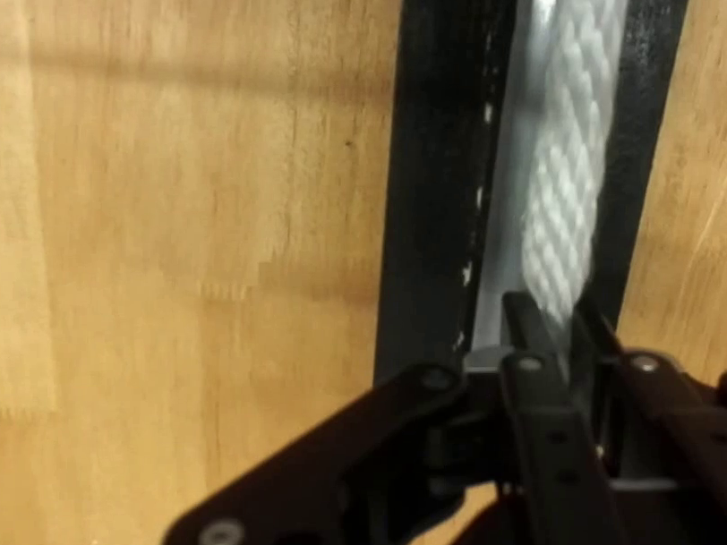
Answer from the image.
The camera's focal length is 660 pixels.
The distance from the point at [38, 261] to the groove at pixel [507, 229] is 0.174 metres.
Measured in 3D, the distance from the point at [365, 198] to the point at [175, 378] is 0.105 metres.
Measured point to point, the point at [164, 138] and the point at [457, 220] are 0.113 metres apart.
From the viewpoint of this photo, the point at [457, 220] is 0.171 metres away.
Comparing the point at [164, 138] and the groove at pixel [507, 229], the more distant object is the point at [164, 138].
